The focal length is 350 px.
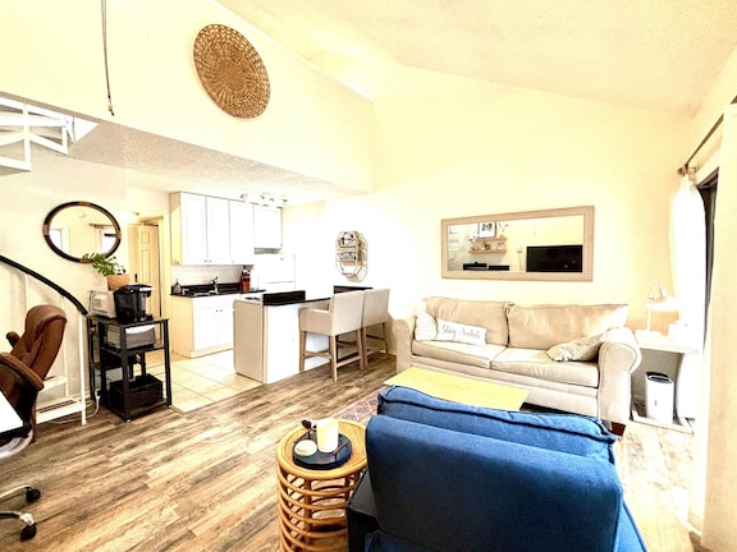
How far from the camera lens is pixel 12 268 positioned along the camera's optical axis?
9.40ft

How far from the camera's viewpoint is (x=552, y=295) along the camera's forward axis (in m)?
3.71

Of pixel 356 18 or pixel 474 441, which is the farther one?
pixel 356 18

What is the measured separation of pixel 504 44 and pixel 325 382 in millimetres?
3362

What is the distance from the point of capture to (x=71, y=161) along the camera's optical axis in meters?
3.19

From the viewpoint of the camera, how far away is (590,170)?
11.3 feet

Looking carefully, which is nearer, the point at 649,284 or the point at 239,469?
the point at 239,469

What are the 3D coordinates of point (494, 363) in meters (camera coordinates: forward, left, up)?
(3.13, -1.13, -0.79)

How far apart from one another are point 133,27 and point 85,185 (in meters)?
1.66

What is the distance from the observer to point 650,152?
10.4ft

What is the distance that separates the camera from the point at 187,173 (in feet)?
11.9

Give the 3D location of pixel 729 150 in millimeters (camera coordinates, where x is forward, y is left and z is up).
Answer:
(1528, -1562, 544)

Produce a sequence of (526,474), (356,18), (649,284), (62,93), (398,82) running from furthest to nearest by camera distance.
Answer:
1. (398,82)
2. (649,284)
3. (356,18)
4. (62,93)
5. (526,474)

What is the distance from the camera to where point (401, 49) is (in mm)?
2940

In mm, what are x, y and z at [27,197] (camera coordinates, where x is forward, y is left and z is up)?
(2978, 2919, 673)

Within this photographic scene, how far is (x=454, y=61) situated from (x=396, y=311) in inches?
118

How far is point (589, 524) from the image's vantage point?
2.61 feet

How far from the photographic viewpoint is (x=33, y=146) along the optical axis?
256 centimetres

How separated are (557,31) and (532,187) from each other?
1.95m

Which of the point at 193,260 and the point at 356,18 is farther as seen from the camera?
the point at 193,260

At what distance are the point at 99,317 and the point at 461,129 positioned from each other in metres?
4.27

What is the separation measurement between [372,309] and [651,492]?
9.70ft

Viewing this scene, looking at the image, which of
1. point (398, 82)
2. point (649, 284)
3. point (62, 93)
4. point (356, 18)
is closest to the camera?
point (62, 93)
